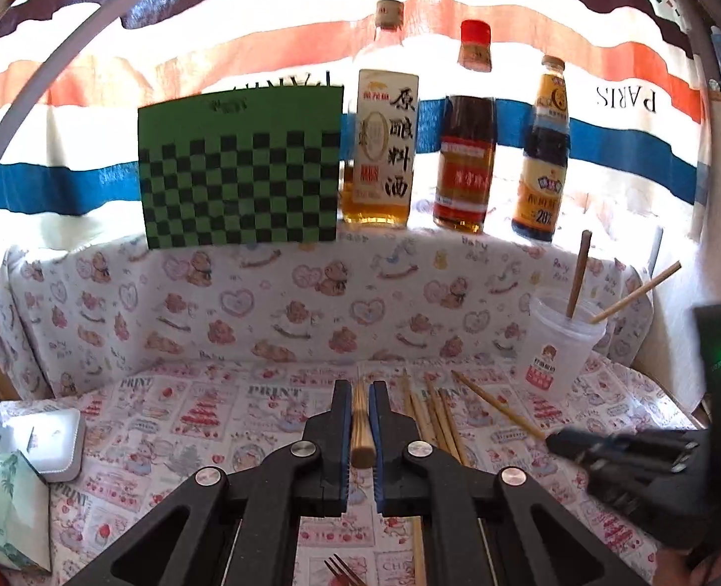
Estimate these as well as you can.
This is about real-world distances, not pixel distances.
The direct distance between pixel (215,70) and pixel (318,490) works out to 364mm.
distance from pixel (316,116) to pixel (312,505) is roughly 235mm
The photo places pixel (536,389) at a depth of 290mm.
